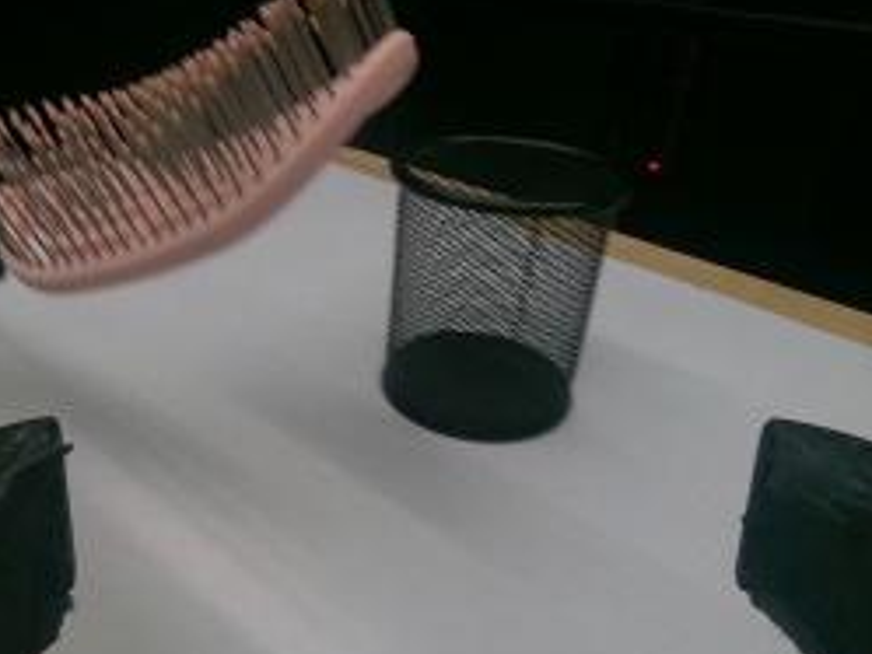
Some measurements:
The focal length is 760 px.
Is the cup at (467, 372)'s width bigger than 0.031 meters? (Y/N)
Y
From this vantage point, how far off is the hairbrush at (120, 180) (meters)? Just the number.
0.187
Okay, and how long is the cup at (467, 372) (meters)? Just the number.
0.126
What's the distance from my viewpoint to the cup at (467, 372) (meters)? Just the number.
0.292
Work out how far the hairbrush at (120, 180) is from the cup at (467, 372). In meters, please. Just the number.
0.153
